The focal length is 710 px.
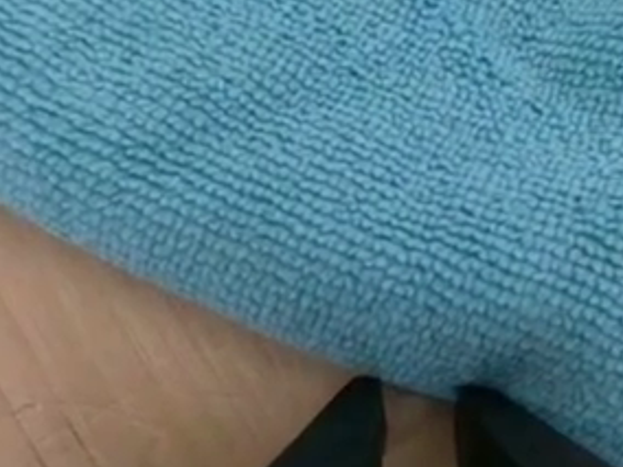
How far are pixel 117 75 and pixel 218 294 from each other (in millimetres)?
34

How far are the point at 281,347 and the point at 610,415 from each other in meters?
0.048

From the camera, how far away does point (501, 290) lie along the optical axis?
9.2 cm

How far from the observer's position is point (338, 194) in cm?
9.8

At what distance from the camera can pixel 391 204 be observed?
0.319 ft

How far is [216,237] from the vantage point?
0.322 feet

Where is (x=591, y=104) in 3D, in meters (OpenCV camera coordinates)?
(0.043, -0.020, 0.107)

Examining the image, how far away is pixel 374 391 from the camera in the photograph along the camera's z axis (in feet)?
0.315

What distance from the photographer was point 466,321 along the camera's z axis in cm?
9.3

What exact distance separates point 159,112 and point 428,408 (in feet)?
0.187

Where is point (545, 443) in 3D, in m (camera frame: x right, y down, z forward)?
(0.026, 0.023, 0.076)

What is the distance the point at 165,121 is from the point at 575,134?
0.059 m

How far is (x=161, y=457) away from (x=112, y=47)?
5.9 cm

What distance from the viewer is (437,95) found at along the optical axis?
106mm

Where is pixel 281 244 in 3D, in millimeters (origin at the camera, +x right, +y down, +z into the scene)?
(-4, 2, 96)

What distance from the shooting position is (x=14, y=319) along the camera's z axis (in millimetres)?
106

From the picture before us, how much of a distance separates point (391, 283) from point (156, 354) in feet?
0.120

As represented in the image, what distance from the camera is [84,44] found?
0.346 feet
